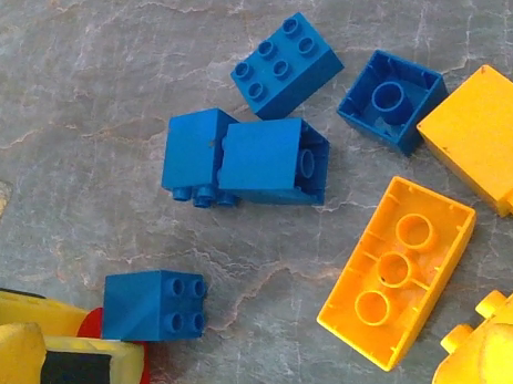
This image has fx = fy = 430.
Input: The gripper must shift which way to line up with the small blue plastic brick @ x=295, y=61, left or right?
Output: right
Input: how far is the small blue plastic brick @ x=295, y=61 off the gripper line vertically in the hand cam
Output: up: 34 millimeters
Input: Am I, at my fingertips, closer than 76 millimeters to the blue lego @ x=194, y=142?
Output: nope
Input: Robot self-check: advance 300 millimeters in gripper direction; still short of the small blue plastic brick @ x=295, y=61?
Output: nope
